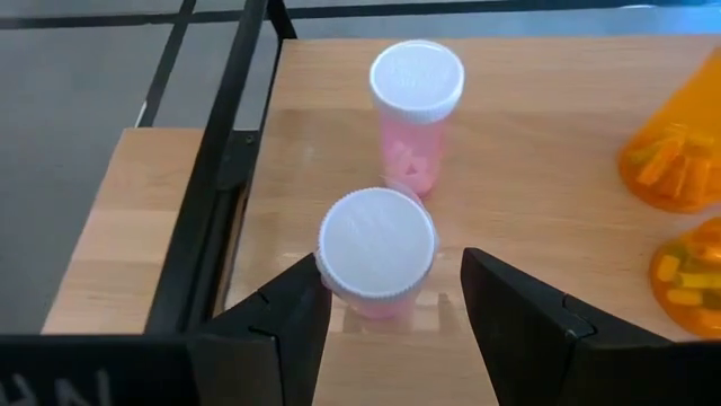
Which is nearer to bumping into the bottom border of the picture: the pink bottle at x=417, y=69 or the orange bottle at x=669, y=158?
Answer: the orange bottle
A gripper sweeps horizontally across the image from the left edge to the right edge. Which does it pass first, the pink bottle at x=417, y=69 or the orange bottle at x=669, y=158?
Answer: the pink bottle
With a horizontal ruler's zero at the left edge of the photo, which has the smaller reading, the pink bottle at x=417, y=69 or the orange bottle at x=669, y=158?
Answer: the pink bottle
